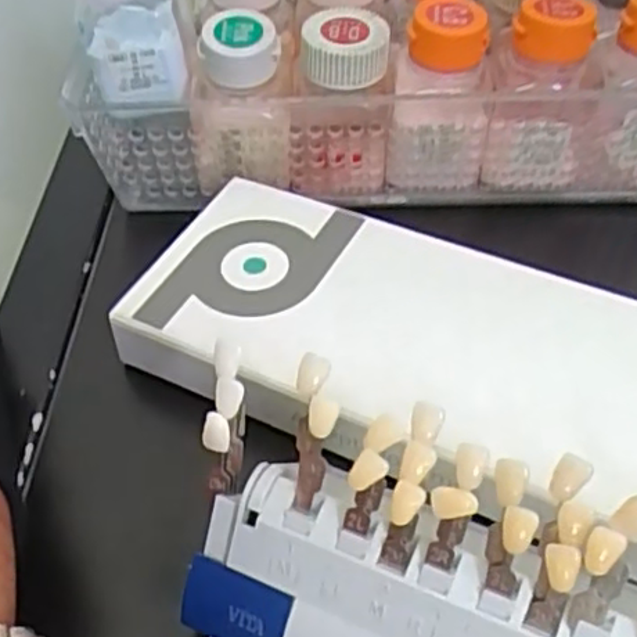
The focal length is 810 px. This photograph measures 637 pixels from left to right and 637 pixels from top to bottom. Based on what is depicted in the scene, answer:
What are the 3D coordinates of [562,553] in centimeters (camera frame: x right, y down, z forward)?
(5.7, 5.4, 18.5)

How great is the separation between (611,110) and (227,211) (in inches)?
6.12

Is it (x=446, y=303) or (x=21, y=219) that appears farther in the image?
(x=21, y=219)

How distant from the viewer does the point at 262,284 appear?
298mm

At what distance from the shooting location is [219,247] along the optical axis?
12.24 inches

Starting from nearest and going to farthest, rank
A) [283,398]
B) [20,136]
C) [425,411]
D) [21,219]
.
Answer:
[425,411] → [283,398] → [20,136] → [21,219]

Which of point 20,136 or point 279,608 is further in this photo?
point 20,136

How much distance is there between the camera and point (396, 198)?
1.170 feet

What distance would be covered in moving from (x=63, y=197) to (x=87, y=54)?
0.197 ft

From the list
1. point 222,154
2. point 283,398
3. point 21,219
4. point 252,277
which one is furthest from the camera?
point 21,219

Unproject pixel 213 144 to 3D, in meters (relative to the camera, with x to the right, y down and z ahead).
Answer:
(-0.042, -0.070, 0.333)

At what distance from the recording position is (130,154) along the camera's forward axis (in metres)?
0.338

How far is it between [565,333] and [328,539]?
121 mm

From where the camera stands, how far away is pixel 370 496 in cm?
20.6

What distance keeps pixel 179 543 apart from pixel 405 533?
0.127 m

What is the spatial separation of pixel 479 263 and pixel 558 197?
75 millimetres

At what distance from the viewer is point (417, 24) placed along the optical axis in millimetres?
321

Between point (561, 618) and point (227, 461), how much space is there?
9.4 cm

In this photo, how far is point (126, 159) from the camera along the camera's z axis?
13.43 inches

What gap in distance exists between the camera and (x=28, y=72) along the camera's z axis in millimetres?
518

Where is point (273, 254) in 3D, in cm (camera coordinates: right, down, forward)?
(-1.7, -2.4, 30.6)

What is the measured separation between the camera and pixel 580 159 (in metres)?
0.340

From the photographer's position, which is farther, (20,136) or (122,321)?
(20,136)
